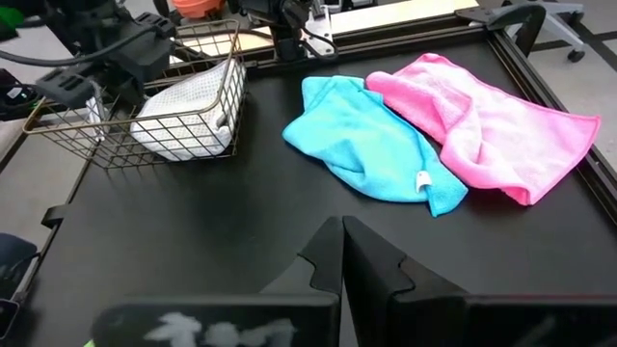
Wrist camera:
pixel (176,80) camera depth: 60.8 centimeters
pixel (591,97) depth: 148.9 centimeters
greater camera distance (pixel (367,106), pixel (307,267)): pixel (367,106)
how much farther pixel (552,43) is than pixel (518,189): 141.1 centimeters
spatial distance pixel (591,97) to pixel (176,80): 185.7 centimeters
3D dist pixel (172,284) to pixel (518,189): 42.7 centimeters
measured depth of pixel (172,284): 38.2 centimeters
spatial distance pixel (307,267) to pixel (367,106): 44.2 centimeters
